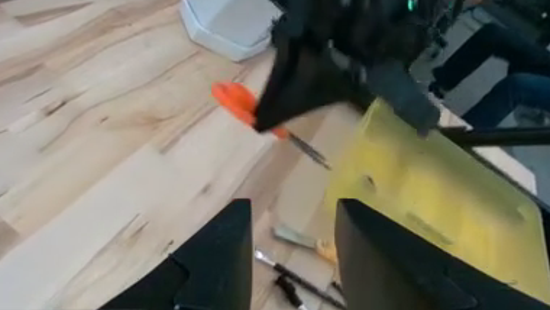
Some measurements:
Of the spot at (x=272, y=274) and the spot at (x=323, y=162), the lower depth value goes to the spot at (x=272, y=274).
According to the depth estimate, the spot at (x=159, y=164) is 44 centimeters from the camera.
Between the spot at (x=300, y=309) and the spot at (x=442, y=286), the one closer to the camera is the spot at (x=442, y=286).
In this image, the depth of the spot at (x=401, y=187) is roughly 61 centimeters.
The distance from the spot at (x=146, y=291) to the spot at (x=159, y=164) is 39 centimeters.
